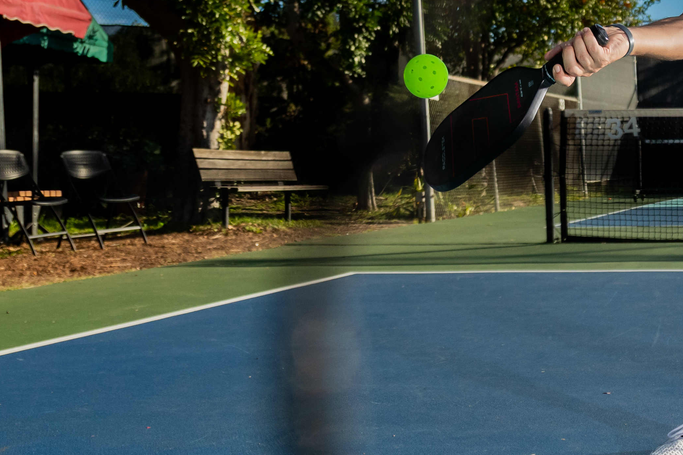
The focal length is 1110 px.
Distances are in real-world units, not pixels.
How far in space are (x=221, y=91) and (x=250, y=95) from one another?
44.4 inches

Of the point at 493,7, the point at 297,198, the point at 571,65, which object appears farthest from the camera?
the point at 493,7

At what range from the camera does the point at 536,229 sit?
10.5 m

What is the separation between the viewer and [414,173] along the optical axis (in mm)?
9471

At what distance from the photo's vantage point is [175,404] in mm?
3694

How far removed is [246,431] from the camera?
3.28 metres

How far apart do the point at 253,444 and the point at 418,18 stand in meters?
7.83

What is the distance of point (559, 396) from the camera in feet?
11.7

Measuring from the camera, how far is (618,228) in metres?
10.4

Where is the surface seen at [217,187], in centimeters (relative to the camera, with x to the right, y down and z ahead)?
(-107, -36, 971)

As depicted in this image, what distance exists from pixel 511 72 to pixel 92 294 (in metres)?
5.54

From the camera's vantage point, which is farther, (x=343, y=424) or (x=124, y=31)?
(x=124, y=31)

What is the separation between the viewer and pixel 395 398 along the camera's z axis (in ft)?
11.9

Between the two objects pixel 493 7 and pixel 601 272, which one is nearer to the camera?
pixel 601 272

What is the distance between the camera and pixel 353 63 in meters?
12.3

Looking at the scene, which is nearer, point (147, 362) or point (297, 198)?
point (147, 362)

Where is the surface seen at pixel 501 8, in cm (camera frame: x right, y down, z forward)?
(211, -288, 1427)

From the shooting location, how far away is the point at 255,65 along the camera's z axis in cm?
1087

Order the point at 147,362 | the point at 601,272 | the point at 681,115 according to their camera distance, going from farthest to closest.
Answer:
the point at 681,115, the point at 601,272, the point at 147,362

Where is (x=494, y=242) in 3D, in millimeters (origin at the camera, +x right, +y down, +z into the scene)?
(1270, 118, 9203)

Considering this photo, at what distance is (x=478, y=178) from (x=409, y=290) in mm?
8348

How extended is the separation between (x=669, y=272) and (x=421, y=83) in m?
5.51

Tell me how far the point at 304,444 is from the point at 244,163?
6.42 m
